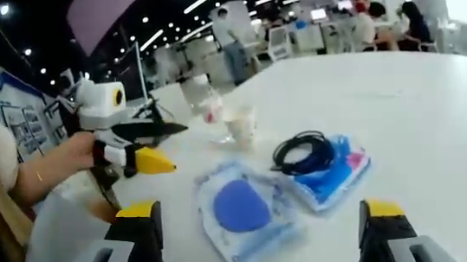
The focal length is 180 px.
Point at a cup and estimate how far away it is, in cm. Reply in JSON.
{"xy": [240, 120], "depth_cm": 37.3}
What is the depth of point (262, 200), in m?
0.261
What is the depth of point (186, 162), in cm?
43.1
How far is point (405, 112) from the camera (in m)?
0.327
